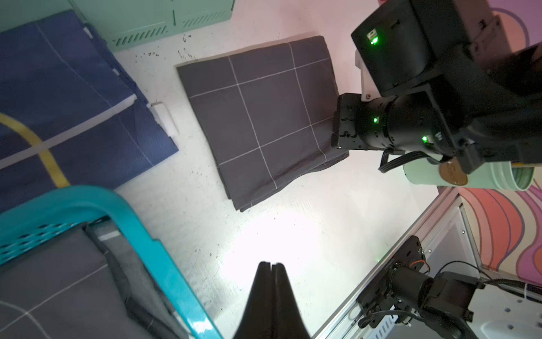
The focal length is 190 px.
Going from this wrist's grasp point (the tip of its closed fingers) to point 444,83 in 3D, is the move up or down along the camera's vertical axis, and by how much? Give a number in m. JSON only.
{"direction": "up", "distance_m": 0.107}

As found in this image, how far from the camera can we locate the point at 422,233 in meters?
0.439

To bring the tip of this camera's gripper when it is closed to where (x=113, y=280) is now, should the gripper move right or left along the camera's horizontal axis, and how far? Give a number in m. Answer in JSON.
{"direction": "left", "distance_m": 0.146}

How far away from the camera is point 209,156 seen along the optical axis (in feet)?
0.857

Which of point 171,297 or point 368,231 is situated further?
point 368,231

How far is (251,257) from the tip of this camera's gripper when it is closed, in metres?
0.203

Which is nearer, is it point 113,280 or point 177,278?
point 177,278

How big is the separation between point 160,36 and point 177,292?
0.269m

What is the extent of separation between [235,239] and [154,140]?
0.161 m

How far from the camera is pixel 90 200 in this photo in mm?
130

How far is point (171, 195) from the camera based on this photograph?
0.242 metres

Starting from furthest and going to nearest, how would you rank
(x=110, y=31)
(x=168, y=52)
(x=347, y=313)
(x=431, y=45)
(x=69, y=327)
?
(x=347, y=313) → (x=168, y=52) → (x=110, y=31) → (x=69, y=327) → (x=431, y=45)

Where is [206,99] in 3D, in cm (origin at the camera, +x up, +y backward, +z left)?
(8.6, -25.8, 8.9)

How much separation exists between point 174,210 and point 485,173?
1.559 feet

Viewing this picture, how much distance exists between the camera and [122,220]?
137 mm

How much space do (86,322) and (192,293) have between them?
0.108 m

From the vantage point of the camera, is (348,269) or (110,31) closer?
(110,31)

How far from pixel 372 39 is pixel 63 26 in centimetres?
25.0

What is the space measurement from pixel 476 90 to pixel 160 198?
309 mm

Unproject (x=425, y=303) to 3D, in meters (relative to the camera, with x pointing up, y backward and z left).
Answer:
(-0.206, -0.305, -0.248)

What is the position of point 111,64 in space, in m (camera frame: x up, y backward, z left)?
(0.095, -0.188, 0.158)

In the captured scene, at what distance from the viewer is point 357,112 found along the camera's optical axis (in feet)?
0.809

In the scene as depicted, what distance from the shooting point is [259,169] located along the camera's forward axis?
0.938 ft

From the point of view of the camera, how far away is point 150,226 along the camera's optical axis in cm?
23.3

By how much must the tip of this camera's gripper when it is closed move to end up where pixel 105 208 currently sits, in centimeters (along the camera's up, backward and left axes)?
(2.3, -3.8, 11.7)

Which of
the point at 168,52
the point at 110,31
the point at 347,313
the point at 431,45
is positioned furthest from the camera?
the point at 347,313

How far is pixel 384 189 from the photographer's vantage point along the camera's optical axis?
395mm
